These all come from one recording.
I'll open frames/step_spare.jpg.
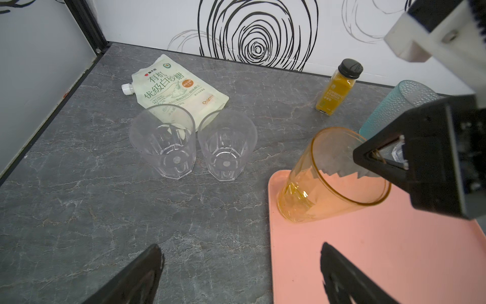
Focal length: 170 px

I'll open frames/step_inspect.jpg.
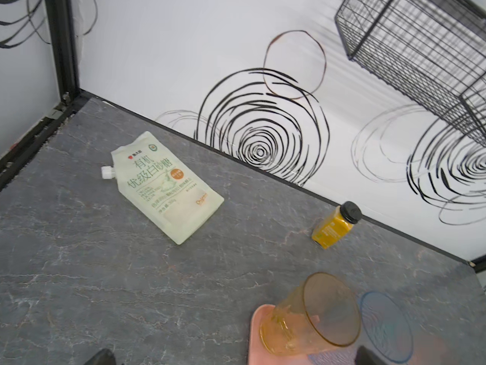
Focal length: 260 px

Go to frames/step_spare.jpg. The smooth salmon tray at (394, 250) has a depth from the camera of 27.4 cm.
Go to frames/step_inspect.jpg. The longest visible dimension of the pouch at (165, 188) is 20.7 cm.
